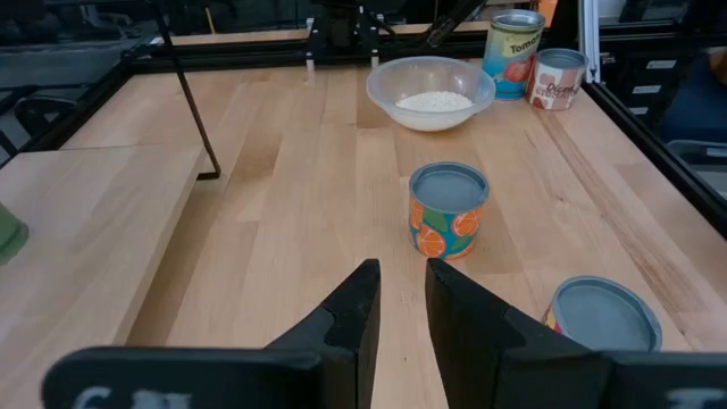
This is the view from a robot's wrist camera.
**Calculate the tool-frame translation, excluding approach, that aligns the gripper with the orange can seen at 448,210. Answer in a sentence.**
The gripper should go 5.3 cm to the right and 4.5 cm down.

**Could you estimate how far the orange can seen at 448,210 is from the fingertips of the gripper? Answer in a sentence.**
The orange can seen at 448,210 sits 18.9 cm from the gripper's fingertips.

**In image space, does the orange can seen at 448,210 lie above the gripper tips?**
Yes.

